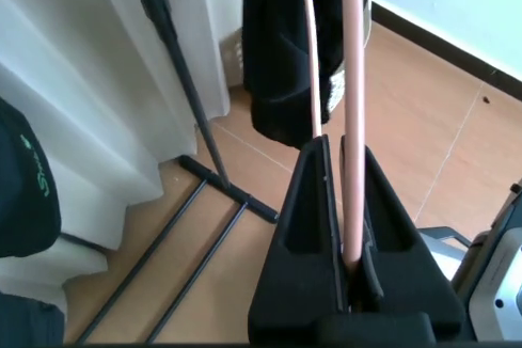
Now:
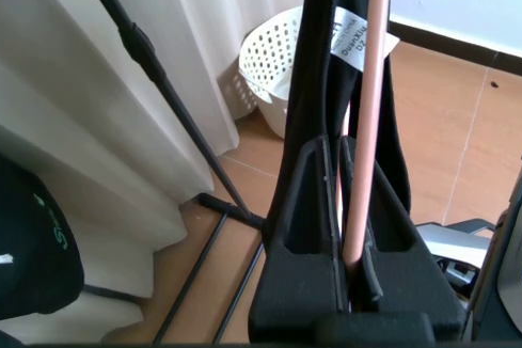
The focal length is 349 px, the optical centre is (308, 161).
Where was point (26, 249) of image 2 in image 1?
[10, 193]
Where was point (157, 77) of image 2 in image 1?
[167, 37]
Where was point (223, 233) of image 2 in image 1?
[200, 198]
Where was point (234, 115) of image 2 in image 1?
[229, 82]
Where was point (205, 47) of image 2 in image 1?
[213, 9]
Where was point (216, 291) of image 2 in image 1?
[184, 254]
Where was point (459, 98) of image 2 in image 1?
[451, 107]
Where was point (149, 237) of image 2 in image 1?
[126, 191]
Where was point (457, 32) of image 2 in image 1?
[462, 41]
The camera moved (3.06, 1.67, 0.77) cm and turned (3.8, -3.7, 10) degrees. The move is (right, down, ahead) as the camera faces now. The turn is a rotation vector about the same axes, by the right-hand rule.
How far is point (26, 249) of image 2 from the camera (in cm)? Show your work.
In image 1: (10, 193)
Lens distortion: small
Without the rotation = (10, 193) rotated by (-3.8, 3.7, -10) degrees = (55, 262)
Disparity in x = 55 − 26 = 29 px
Pixels from centre = 55 − 308 = -253 px
Depth = (focal length × move right − pixels from centre × move ahead) ÷ disparity = (349 × 3.06 − (-253) × 0.77) ÷ 29 = (1067.94 − (-194.81)) ÷ 29 = 1262.75 ÷ 29 = 43.5 cm
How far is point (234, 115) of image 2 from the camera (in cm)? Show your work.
In image 1: (229, 82)
Lens distortion: small
Without the rotation = (229, 82) rotated by (-3.8, 3.7, -10) degrees = (243, 119)
Disparity in x = 243 − 234 = 9 px, too small to triangulate
Depth by eye ≈ 132.6 cm
